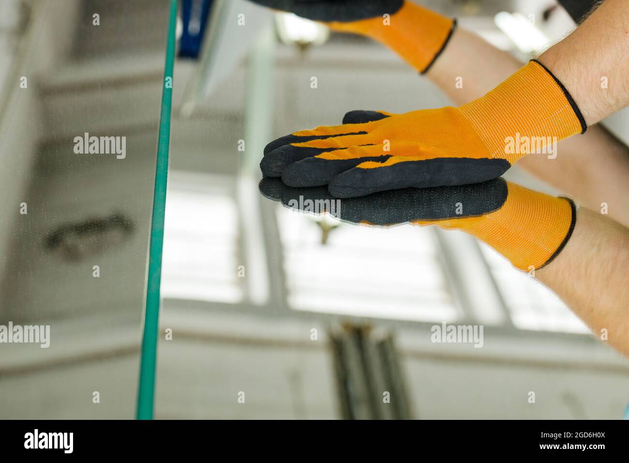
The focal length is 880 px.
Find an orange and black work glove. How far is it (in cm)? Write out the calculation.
Location: (431, 141)
Edges: (262, 174), (576, 111)
Size in the image = sqrt((576 - 262)**2 + (174 - 111)**2) = 320 px
True size ~ 23.5 cm
Distance = focal length * true size / size in the image = 880 * 23.5 / 320 = 64.6 cm
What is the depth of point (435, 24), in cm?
81.8
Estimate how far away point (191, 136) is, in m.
0.698
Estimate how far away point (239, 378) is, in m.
0.662
